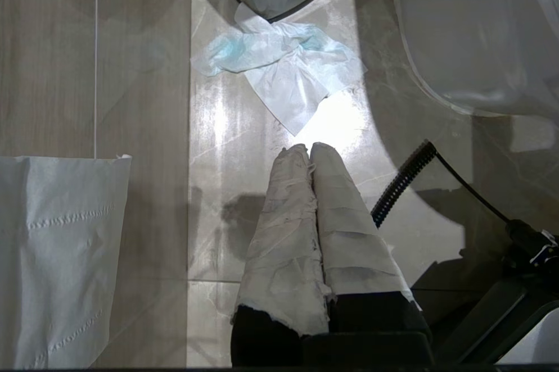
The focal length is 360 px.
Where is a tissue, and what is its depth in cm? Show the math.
Location: (298, 66)
Edge pixels: (258, 95), (306, 23)
Span in the image = √((306 - 258)² + (95 - 23)²) = 87 px
Real span ≈ 14.0 cm
Depth = focal length × real span / span in the image = 360 × 14.0 / 87 = 57.9 cm
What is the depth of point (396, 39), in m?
0.590
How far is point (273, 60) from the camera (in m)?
0.590
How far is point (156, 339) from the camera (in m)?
0.494
